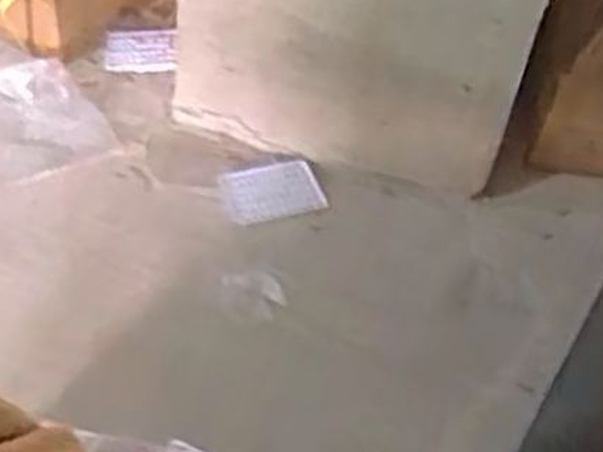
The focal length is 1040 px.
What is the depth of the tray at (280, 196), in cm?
137.8
